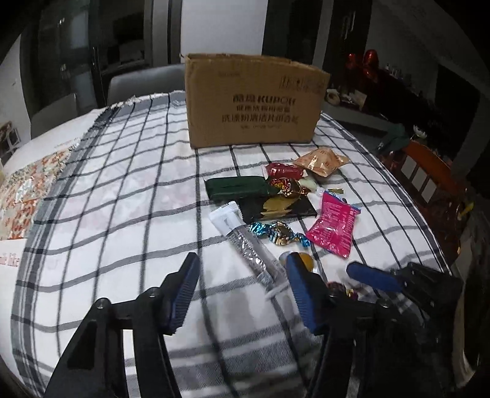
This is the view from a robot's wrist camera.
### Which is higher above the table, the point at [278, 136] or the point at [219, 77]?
point at [219, 77]

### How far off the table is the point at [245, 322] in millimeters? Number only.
0

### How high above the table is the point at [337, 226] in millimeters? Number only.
18

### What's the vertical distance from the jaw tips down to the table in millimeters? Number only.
47

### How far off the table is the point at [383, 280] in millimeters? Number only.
47

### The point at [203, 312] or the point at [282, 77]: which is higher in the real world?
point at [282, 77]

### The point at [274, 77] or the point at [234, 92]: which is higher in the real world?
point at [274, 77]

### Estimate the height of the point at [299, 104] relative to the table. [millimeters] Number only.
83

